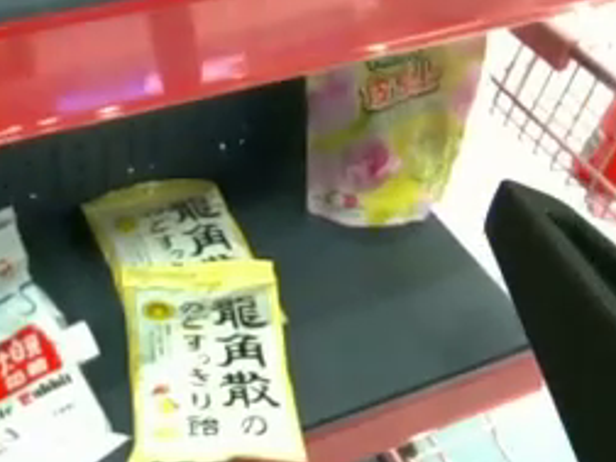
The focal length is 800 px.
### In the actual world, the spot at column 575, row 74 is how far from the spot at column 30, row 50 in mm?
~539 millimeters

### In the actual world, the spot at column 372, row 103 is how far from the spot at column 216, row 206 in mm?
~167 millimeters

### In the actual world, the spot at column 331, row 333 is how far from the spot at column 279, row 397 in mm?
~99 millimeters

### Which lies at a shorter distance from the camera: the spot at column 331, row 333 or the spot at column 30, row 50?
the spot at column 30, row 50

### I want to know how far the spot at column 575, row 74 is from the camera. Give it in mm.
~702 millimeters

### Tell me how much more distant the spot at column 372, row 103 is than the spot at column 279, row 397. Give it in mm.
~115 millimeters

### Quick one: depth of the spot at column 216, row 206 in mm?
~755 millimeters

